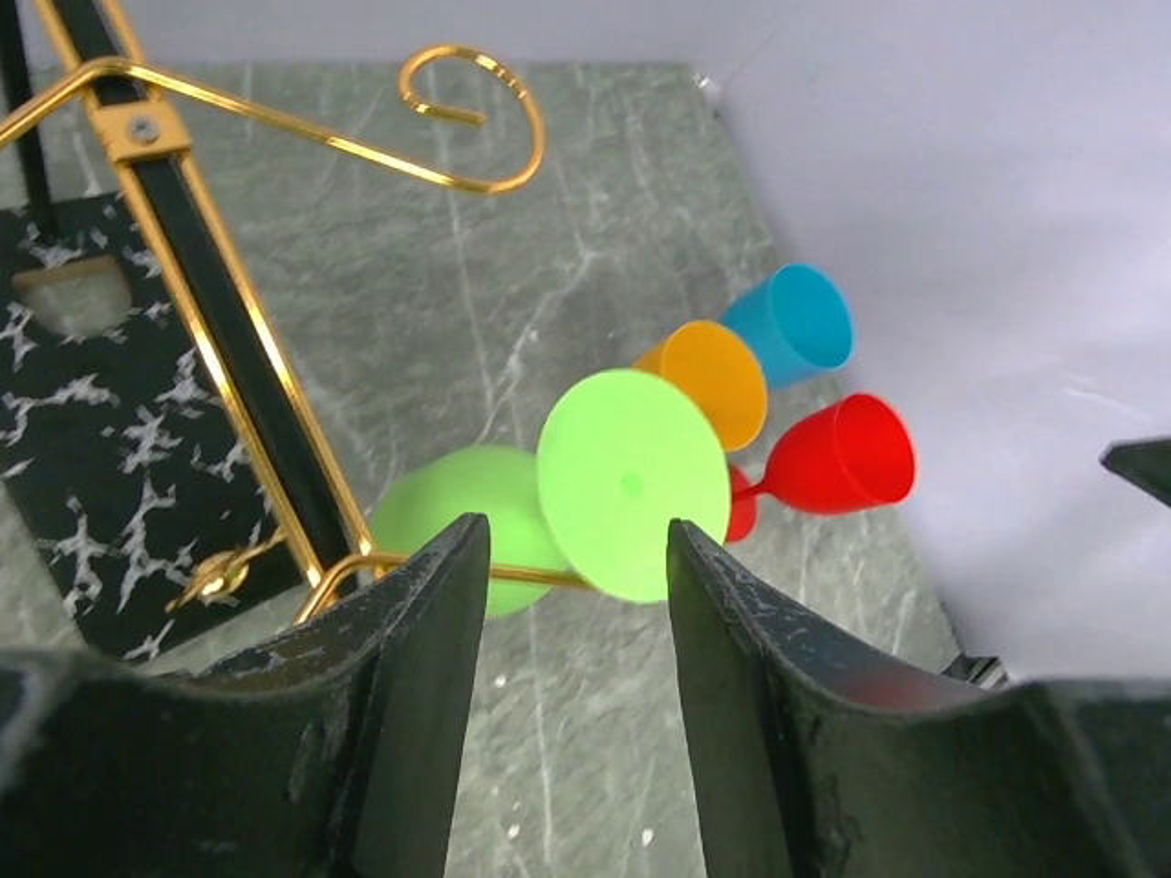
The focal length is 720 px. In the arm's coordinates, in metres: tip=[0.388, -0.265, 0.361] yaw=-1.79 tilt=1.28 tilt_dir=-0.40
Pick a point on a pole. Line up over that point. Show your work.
Pole: pixel (222, 311)
Spot straight below the gripper: (304, 647)
Error right in the image ≈ -0.076 m
Error up in the image ≈ 0.064 m
Image right, in the arm's axes = (cos(yaw), sin(yaw)) = (cos(-1.79), sin(-1.79)) = (-0.217, -0.976)
Image up, in the arm's axes = (-sin(yaw), cos(yaw)) = (0.976, -0.217)
Move = error right × image right + error up × image up = -0.076 × (-0.217, -0.976) + 0.064 × (0.976, -0.217) = (0.079, 0.060) m
Target = tip + move = (0.388, -0.265) + (0.079, 0.060) = (0.467, -0.205) m
Length of the move = √(0.079² + 0.060²) = 0.099 m
Lined up already (within 0.02 m)? 0.099 ≥ 0.02, so no
